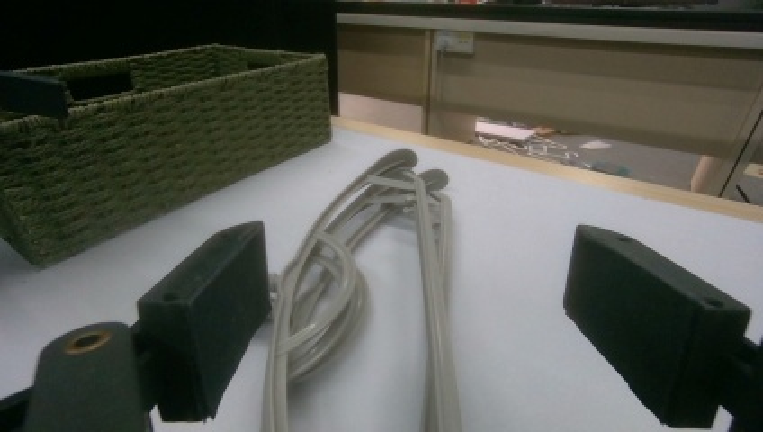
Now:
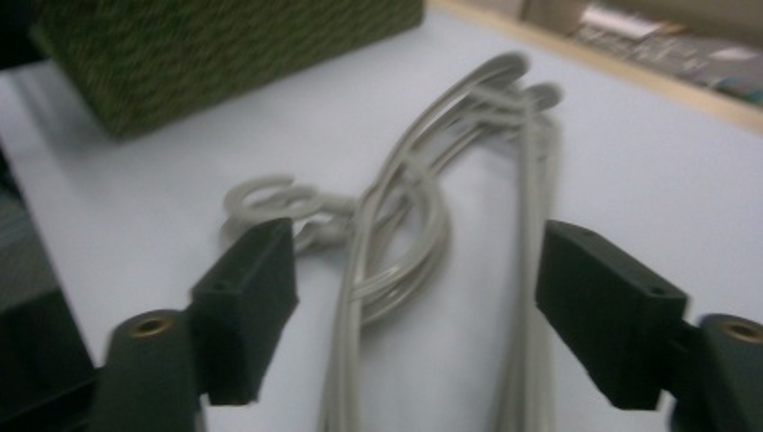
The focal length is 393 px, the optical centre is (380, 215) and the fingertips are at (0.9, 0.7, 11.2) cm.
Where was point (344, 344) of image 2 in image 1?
[272, 395]
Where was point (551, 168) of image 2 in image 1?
[446, 232]
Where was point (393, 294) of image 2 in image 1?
[315, 349]
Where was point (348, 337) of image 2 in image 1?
[276, 388]
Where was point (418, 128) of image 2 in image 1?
[330, 213]
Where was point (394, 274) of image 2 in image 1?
[315, 328]
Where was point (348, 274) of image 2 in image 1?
[274, 334]
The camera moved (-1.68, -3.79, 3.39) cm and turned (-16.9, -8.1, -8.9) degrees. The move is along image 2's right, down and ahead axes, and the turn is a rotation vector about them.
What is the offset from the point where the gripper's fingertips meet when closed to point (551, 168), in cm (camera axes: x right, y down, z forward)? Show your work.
Same point in image 1: (446, 232)
Lens distortion: small
Corrected for the turn = (446, 232) rotated by (16.9, 8.1, 8.9) degrees = (514, 128)
Parallax in y = 128 - 168 = -40 px
Pixels from centre = 128 - 215 = -87 px
Depth = (focal length · move down - pixels from centre · move ahead) / parallax = (393 · (-3.79) - (-87) · 3.39) / (-40) = (-1489.47 - (-294.93)) / (-40) = -1194.54 / (-40) = 29.9 cm
Right of the camera = (x - centre x) · depth / focal length = (551 - 380) · 29.9 / 393 = 13.0 cm
Down from the camera = (y - centre y) · depth / focal length = (168 - 215) · 29.9 / 393 = -3.6 cm
From the fingertips = (right, down, depth) - fingertips = (13.0, -3.6, 29.9) - (0.9, 0.7, 11.2) = (12.1, -4.3, 18.7) cm
Between the fingers? no
